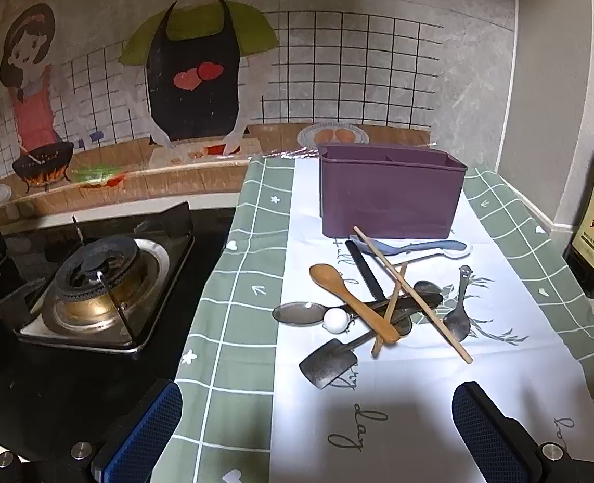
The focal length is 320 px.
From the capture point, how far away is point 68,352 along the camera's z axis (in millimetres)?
248

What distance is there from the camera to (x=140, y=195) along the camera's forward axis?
22.05 inches

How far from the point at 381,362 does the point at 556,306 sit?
251mm

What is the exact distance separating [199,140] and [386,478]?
0.542m

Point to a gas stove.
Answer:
[91, 289]

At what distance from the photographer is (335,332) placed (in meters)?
0.271

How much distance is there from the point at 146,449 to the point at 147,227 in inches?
13.34

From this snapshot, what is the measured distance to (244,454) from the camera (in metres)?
0.180

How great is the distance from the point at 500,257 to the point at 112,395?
0.479 m

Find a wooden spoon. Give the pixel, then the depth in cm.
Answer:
(350, 300), 29.0 cm

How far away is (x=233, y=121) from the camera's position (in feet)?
1.664

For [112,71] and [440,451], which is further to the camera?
[112,71]

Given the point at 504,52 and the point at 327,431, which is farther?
the point at 504,52

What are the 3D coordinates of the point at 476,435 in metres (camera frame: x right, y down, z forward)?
(0.055, 0.058, 0.073)

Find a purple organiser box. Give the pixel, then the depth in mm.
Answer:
[390, 192], 376 mm

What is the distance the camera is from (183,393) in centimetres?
21.3

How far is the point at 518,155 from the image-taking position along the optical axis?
17.50 inches

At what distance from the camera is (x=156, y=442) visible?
0.251ft

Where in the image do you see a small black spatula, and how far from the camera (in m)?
[328,364], 0.245 m

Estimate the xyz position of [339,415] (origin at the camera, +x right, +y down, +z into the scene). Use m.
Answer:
(0.030, 0.125, 0.207)

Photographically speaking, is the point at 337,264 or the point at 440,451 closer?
the point at 440,451

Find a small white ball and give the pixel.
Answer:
(336, 320)

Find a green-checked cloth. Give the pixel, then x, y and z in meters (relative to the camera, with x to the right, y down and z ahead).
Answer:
(232, 309), at (-0.062, 0.064, 0.296)
